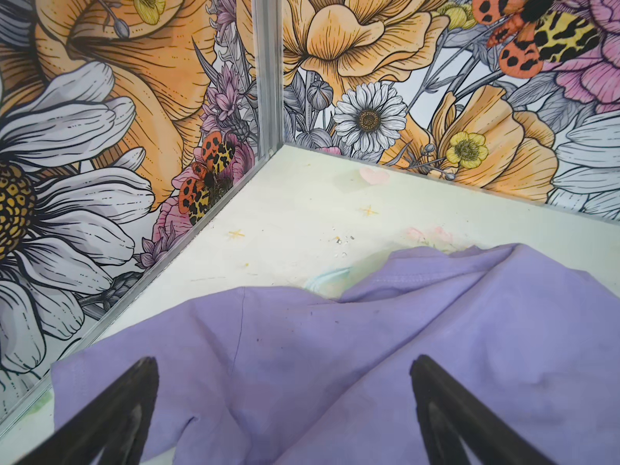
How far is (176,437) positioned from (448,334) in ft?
0.727

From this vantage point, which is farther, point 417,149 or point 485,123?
point 417,149

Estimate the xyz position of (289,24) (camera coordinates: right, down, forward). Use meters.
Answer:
(-0.037, -0.333, 0.436)

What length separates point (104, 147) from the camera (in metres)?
0.250

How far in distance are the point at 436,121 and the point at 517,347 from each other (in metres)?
0.346

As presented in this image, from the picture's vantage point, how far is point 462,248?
36.2 centimetres

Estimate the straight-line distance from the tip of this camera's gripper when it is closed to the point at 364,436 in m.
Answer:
0.127

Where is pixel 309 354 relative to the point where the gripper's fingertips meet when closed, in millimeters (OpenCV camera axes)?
(8, 51, 136)

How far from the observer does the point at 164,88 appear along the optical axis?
0.970 ft

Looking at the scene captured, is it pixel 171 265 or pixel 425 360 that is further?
pixel 171 265

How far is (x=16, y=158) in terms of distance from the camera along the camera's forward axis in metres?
0.188

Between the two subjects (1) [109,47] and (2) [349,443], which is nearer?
(2) [349,443]

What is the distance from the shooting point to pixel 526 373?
0.691ft

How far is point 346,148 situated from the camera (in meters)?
0.536

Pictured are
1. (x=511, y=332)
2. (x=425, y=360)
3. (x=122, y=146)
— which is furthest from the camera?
(x=122, y=146)

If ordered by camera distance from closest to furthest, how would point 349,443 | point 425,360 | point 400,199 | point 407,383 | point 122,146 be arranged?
point 425,360 < point 349,443 < point 407,383 < point 122,146 < point 400,199

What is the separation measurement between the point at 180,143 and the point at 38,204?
6.83 inches

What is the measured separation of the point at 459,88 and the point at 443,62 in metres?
0.044

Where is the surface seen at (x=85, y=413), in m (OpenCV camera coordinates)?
(-0.058, 0.044, 0.064)

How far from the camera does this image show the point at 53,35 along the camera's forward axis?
0.187 metres

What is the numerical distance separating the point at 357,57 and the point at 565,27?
25.1 centimetres

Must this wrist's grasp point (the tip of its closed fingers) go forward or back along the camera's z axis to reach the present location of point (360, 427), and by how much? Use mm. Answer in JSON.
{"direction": "forward", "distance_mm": 91}

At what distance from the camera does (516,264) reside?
10.14 inches

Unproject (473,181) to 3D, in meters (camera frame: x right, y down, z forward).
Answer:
(0.283, -0.084, 0.486)

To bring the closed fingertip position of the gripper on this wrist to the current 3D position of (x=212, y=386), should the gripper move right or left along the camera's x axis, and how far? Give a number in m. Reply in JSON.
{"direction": "left", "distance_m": 0.072}

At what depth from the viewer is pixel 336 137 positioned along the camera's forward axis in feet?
1.739

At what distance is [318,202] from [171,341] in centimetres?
26.4
